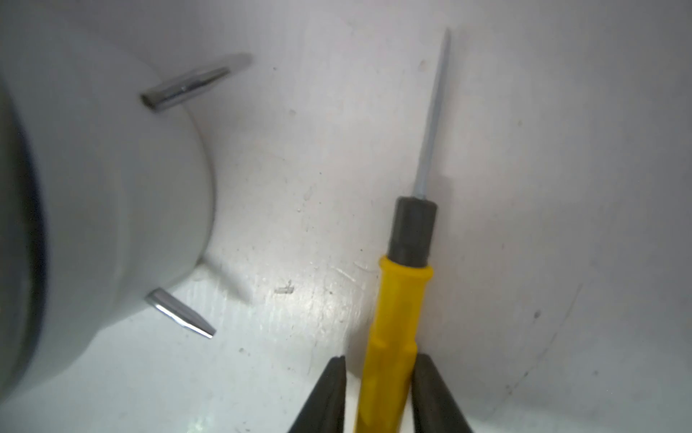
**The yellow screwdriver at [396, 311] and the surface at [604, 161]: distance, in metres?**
0.08 m

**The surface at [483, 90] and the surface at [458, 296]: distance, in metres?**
0.07 m

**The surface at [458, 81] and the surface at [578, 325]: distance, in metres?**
0.09 m

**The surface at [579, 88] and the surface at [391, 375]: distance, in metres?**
0.10 m

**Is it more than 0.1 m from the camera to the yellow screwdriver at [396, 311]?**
no

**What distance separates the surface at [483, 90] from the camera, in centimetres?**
8 cm

